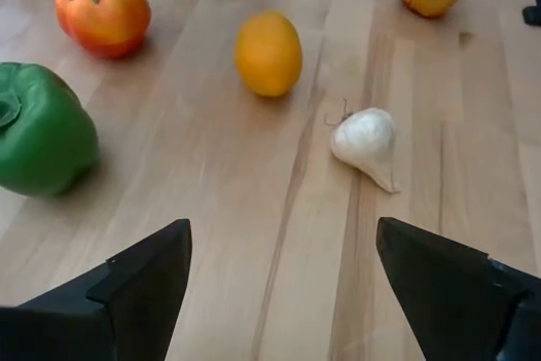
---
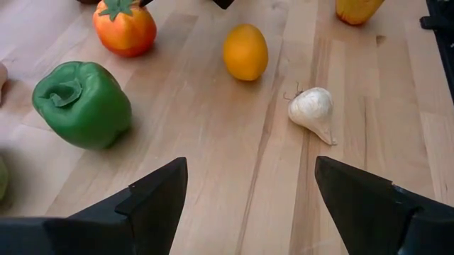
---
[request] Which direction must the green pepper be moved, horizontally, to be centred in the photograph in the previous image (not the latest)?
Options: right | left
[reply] right
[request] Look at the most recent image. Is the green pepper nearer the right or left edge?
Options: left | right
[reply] left
